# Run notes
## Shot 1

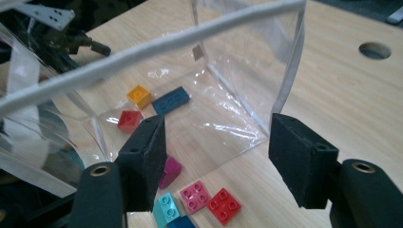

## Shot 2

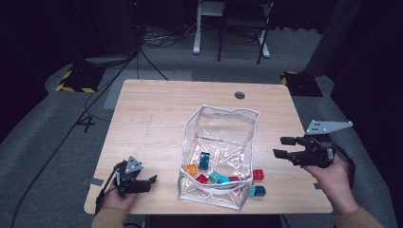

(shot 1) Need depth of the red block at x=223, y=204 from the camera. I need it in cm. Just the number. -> 24.9
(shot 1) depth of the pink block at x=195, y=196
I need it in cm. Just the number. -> 26.7
